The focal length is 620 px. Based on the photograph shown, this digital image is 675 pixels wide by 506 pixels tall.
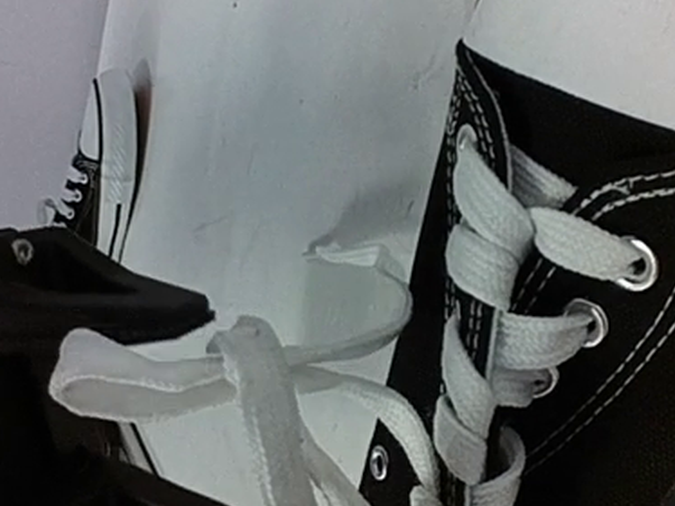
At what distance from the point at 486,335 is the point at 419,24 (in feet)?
0.383

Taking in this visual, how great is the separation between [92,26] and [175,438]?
1.372 ft

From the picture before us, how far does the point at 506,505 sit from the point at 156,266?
348 mm

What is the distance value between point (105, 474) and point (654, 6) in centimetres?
18.2

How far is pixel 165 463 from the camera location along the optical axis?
41.8cm

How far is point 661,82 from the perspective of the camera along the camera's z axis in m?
0.082

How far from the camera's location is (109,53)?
550 mm

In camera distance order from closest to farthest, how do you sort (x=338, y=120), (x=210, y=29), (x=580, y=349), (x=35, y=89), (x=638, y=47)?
1. (x=638, y=47)
2. (x=580, y=349)
3. (x=338, y=120)
4. (x=210, y=29)
5. (x=35, y=89)

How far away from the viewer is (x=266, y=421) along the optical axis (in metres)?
0.096

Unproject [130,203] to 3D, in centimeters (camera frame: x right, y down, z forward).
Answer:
(-15.3, -3.6, 44.2)

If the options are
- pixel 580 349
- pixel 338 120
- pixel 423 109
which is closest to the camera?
pixel 580 349

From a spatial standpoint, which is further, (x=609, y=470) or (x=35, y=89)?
(x=35, y=89)

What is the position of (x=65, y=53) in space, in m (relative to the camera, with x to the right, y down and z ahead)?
(-0.279, -0.200, 0.572)

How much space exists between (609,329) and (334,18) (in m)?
0.167

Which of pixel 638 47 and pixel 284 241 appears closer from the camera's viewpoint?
pixel 638 47

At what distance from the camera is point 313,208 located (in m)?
0.237

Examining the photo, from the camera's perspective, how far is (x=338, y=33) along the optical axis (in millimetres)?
221

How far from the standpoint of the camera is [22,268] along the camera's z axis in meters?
0.149

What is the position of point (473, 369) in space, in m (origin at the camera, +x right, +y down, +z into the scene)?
(0.023, 0.020, 0.102)

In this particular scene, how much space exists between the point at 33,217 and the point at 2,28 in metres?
0.208

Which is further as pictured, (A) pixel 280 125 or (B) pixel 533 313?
(A) pixel 280 125

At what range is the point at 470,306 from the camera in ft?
0.354

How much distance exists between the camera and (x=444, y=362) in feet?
0.359
